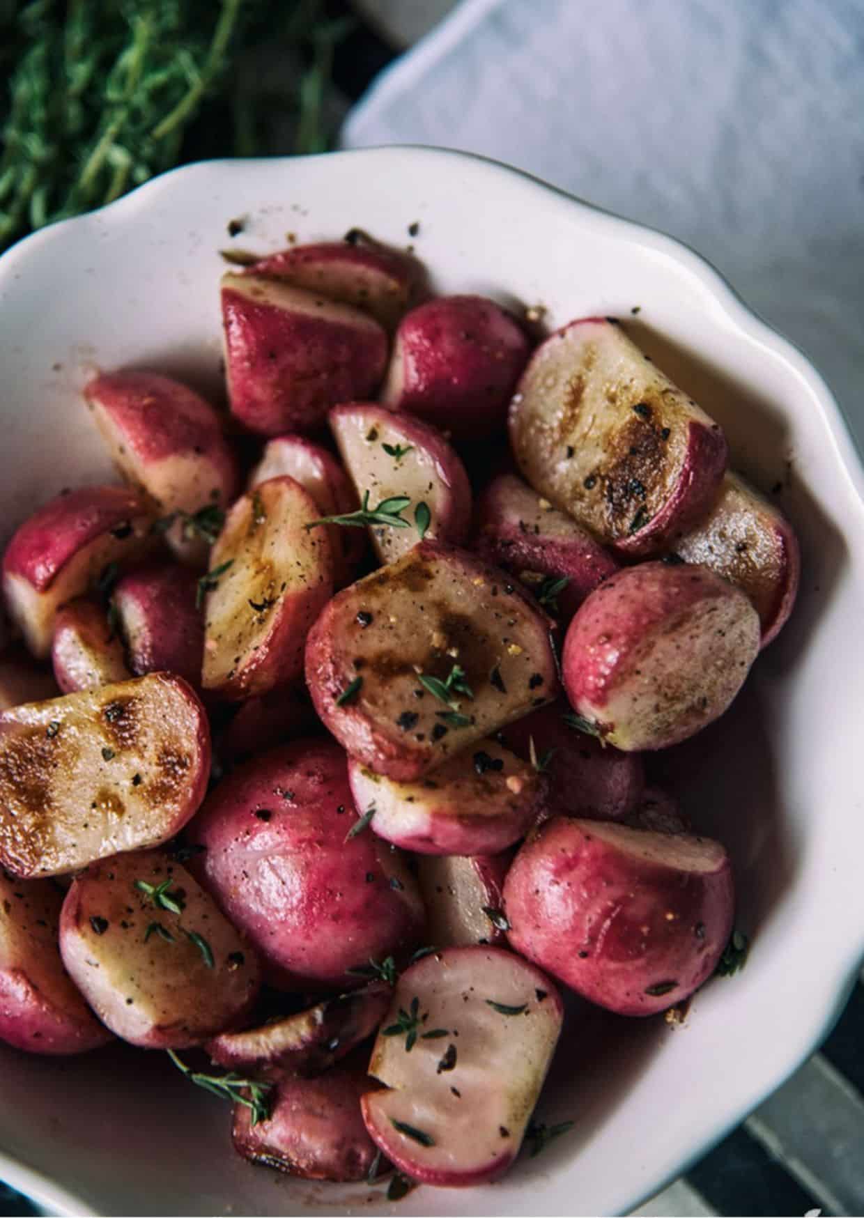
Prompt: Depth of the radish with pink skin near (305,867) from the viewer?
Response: Close to 9.5 in.

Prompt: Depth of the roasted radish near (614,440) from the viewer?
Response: Close to 9.9 in.

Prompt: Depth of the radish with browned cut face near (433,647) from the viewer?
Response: Close to 9.3 in.

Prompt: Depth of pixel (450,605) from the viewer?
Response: Close to 9.4 in.

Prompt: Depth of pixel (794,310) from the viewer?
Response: Close to 12.8 in.

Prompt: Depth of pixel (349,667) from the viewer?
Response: Close to 9.2 in.

